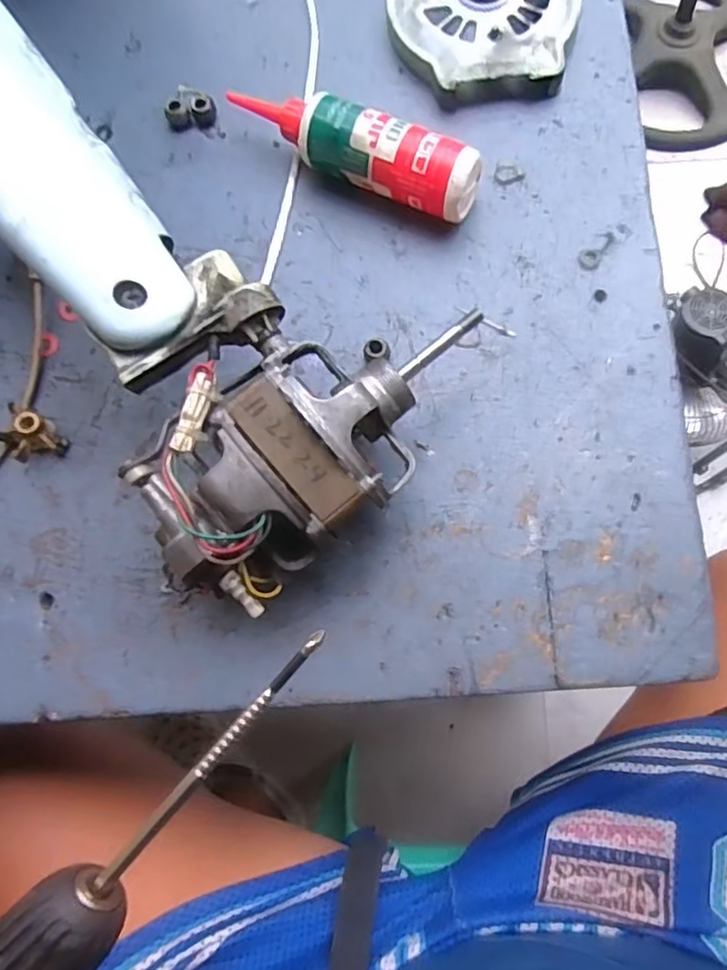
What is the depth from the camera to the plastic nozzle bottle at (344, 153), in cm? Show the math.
Opposite edges: (227, 92), (476, 195)
True span across the line of sight ~ 16.3 cm
Span in pixels = sqrt((476 - 227)**2 + (195 - 92)**2) = 269 px
Focal length ~ 630 px
Distance = focal length * true span / span in pixels = 630 * 16.3 / 269 = 38.2 cm
